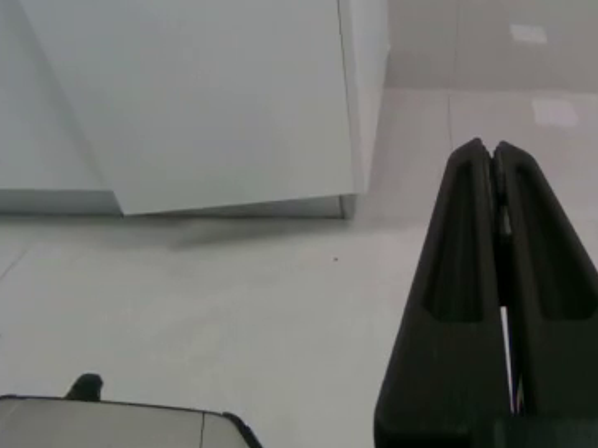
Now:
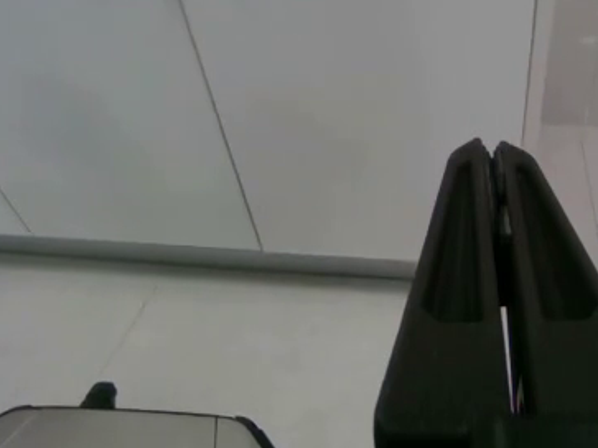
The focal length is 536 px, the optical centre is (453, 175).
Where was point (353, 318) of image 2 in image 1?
[223, 255]
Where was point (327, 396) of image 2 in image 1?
[190, 316]
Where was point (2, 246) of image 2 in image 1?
out of view
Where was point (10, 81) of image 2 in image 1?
out of view
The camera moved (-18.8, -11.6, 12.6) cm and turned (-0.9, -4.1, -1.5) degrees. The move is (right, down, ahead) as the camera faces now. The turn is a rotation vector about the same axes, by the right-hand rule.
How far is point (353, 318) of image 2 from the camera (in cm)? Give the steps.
In image 1: (223, 255)
Lens distortion: small
Corrected for the turn = (223, 255) rotated by (0.9, 4.1, 1.5) degrees = (266, 239)
Disparity in x = 266 - 353 = -87 px
Pixels from centre = 266 - 453 = -187 px
Depth = (focal length · move right - pixels from centre · move ahead) / disparity = (536 · (-18.8) - (-187) · 12.6) / (-87) = (-10076.8 - (-2356.2)) / (-87) = -7720.6 / (-87) = 88.7 cm
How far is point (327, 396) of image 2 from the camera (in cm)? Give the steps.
In image 1: (190, 316)
Lens distortion: small
Corrected for the turn = (190, 316) rotated by (0.9, 4.1, 1.5) degrees = (234, 297)
Disparity in y = 297 - 396 = -99 px
Pixels from centre = 297 - 175 = 122 px
Depth = (focal length · move down - pixels from centre · move ahead) / disparity = (536 · (-11.6) - 122 · 12.6) / (-99) = (-6217.6 - 1537.2) / (-99) = -7754.8 / (-99) = 78.3 cm
